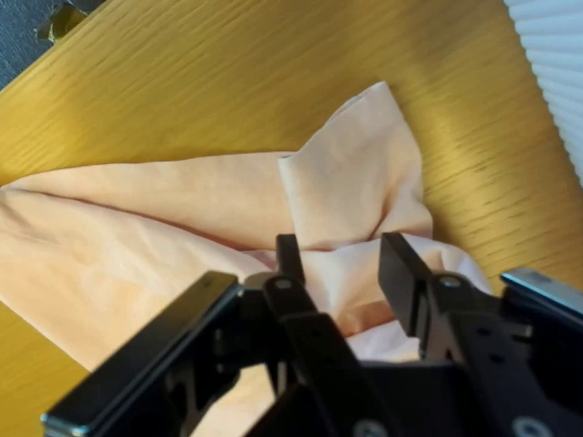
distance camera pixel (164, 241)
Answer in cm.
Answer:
25.0 centimetres
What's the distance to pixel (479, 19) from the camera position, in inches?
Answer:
7.7 inches
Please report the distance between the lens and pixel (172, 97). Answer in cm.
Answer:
22.6 centimetres
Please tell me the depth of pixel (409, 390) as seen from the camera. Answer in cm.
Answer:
9.0 centimetres
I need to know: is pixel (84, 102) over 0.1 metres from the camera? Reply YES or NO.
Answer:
YES
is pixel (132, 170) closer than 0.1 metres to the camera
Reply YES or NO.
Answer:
NO
